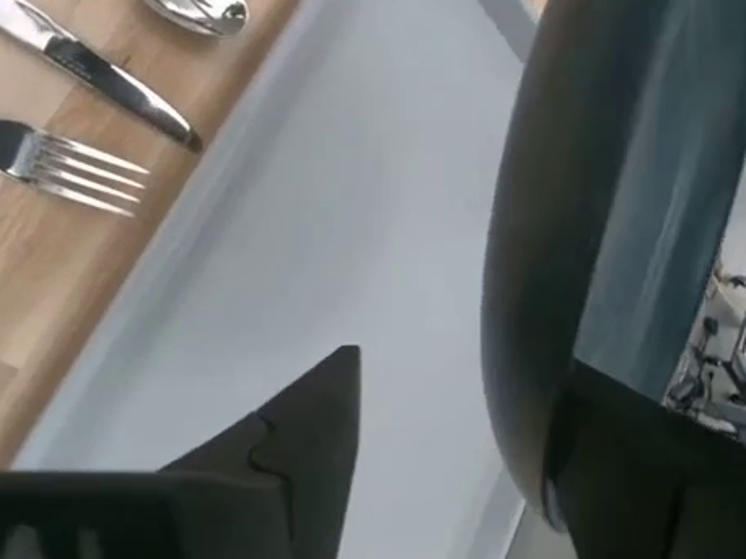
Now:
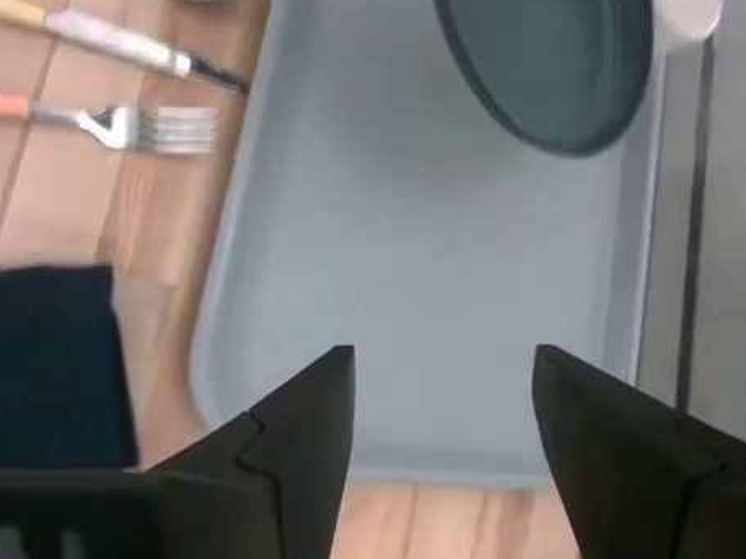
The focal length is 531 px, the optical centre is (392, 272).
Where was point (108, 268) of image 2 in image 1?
out of view
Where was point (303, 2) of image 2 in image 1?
[299, 67]
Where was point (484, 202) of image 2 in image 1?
[419, 337]
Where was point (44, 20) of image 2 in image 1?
out of view
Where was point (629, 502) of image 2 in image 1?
on the gripper
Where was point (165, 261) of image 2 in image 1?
[15, 335]
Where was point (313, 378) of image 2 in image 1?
on the gripper
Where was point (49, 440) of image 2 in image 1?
out of view
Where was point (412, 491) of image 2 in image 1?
out of view
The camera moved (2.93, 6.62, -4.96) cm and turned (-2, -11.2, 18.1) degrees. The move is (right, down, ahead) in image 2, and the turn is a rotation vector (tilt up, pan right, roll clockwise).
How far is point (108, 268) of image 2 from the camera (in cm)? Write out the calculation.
In image 1: out of view, so can't triangulate
Depth ≈ 28.2 cm
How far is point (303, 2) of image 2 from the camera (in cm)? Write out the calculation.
In image 1: (299, 67)
Lens distortion: small
With the camera's turn undone = (299, 67) rotated by (2, 11.2, -18.1) degrees = (341, 74)
Shift in y = 74 - 2 = 72 px
Pixels from centre = 74 - 272 = -198 px
Depth = (focal length · move down - pixels from centre · move ahead) / shift = (531 · 6.62 - (-198) · (-4.96)) / 72 = (3515.22 - 982.08) / 72 = 2533.14 / 72 = 35.2 cm
